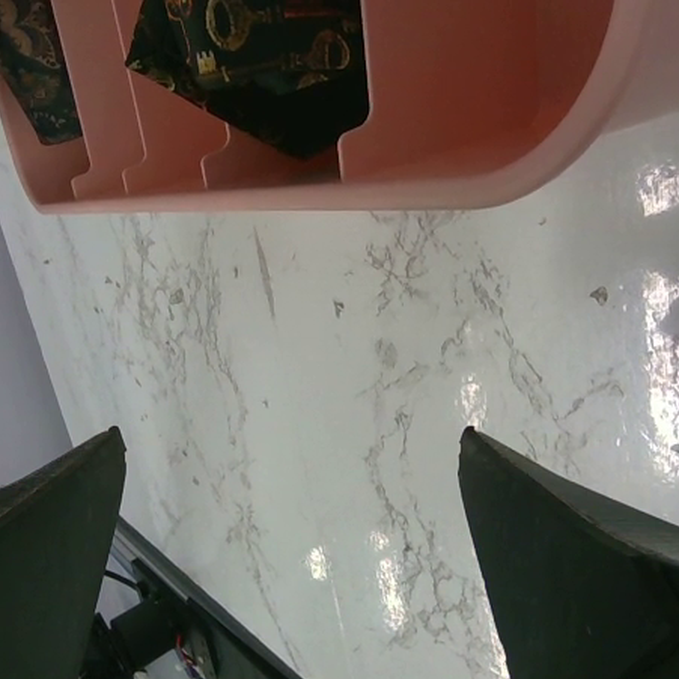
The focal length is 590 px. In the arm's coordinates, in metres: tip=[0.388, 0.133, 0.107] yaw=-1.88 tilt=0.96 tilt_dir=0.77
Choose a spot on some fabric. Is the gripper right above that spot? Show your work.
Fabric: at (276, 66)
Spot straight below the gripper: (508, 343)
Error right in the picture ≈ -0.006 m
Error up in the picture ≈ 0.085 m
Picture right, in the arm's axes = (cos(yaw), sin(yaw)) = (cos(-1.88), sin(-1.88)) = (-0.304, -0.953)
Picture up, in the arm's axes = (-sin(yaw), cos(yaw)) = (0.953, -0.304)
Move = error right × picture right + error up × picture up = -0.006 × (-0.304, -0.953) + 0.085 × (0.953, -0.304) = (0.083, -0.020) m
Goal = tip + move = (0.388, 0.133) + (0.083, -0.020) = (0.471, 0.113) m
Distance to move = √(0.083² + (-0.020)²) = 0.085 m
Lined up (within 0.02 m)? 0.085 ≥ 0.02, so no
